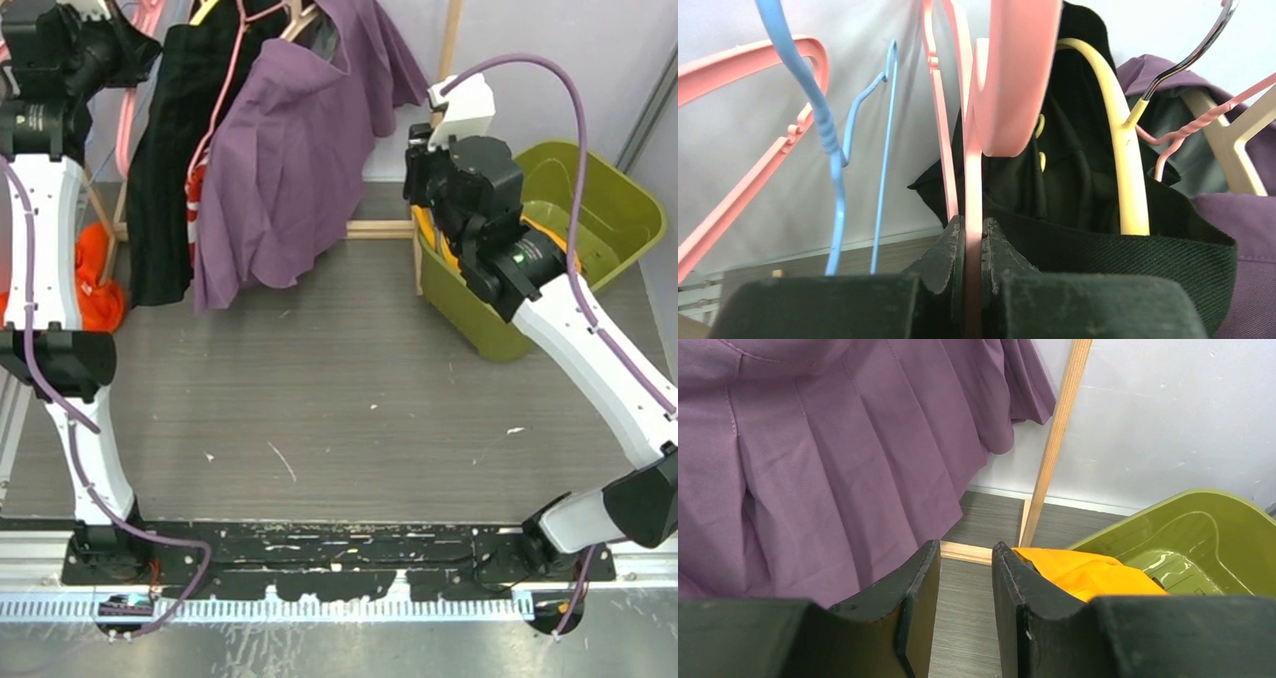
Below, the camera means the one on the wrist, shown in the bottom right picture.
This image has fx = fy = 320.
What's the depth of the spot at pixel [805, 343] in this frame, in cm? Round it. About 18 centimeters from the camera.
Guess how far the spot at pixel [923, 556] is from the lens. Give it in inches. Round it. The camera is 5 inches from the spot at pixel [923, 556].
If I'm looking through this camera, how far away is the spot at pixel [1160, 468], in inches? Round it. Estimated at 22 inches.
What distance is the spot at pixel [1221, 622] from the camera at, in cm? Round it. Depth: 3 centimeters.
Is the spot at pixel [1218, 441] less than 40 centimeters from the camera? no
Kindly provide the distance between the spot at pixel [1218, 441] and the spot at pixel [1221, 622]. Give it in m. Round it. Around 0.59 meters, point to point.
